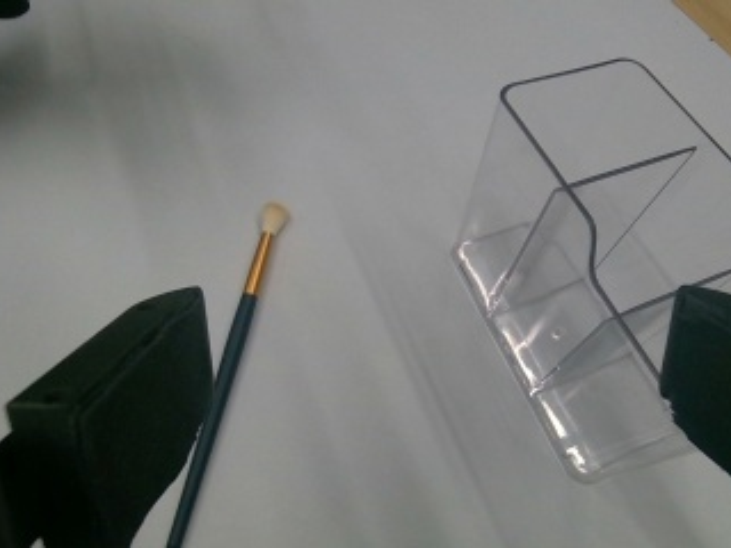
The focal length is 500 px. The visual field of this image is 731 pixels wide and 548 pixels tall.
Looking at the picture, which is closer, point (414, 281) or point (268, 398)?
point (268, 398)

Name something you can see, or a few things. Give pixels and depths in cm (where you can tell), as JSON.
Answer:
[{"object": "organizer", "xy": [604, 263]}, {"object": "dark-handled brush", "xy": [243, 332], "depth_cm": 22.7}]

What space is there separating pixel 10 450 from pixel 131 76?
310mm

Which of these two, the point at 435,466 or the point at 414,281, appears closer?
the point at 435,466

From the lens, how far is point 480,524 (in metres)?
0.195

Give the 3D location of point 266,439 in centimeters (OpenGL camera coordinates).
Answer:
(-4.1, -6.9, -20.9)

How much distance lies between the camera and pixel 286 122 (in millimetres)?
300

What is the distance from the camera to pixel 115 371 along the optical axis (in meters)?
0.064

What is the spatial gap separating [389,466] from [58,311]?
16.7 cm

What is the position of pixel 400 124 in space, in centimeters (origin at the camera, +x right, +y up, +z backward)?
(2.2, 9.2, -30.3)

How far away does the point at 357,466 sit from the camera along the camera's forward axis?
0.205m

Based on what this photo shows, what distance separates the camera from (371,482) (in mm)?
202

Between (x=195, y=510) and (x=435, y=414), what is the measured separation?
0.339 ft

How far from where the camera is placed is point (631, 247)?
0.208m

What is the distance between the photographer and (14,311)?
235mm

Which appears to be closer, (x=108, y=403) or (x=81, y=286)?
(x=108, y=403)

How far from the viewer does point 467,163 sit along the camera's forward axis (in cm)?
28.9

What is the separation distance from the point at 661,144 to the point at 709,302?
13.0cm
